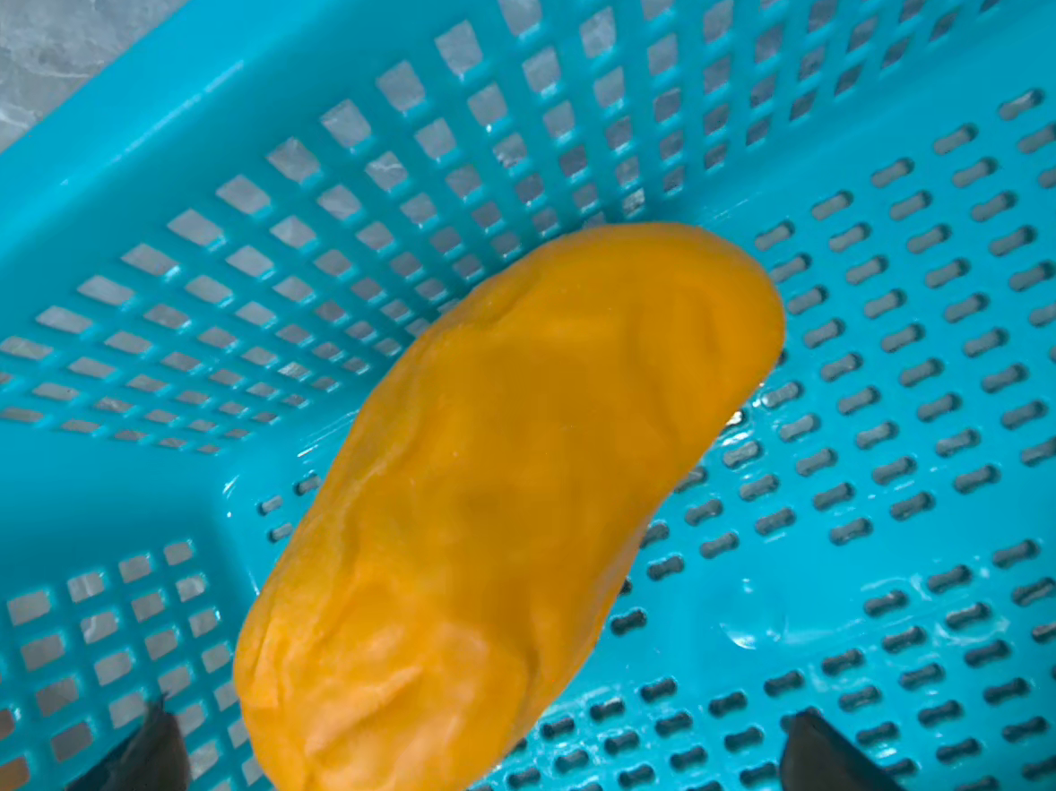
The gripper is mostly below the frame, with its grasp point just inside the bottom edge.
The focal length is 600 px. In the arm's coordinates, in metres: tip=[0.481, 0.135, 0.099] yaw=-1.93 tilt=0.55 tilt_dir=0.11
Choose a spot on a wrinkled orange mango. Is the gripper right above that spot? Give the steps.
Wrinkled orange mango: at (506, 528)
Where the gripper would land: (521, 680)
Offset right in the image ≈ -0.003 m
Offset up in the image ≈ 0.029 m
Image right, in the arm's axes = (cos(yaw), sin(yaw)) = (cos(-1.93), sin(-1.93)) = (-0.352, -0.936)
Image up, in the arm's axes = (-sin(yaw), cos(yaw)) = (0.936, -0.352)
Move = offset right × image right + offset up × image up = -0.003 × (-0.352, -0.936) + 0.029 × (0.936, -0.352) = (0.028, -0.007) m
Target = tip + move = (0.481, 0.135) + (0.028, -0.007) = (0.509, 0.128) m
Length of the move = √(0.028² + (-0.007)²) = 0.029 m
Lined up (within 0.02 m)? 0.029 ≥ 0.02, so no
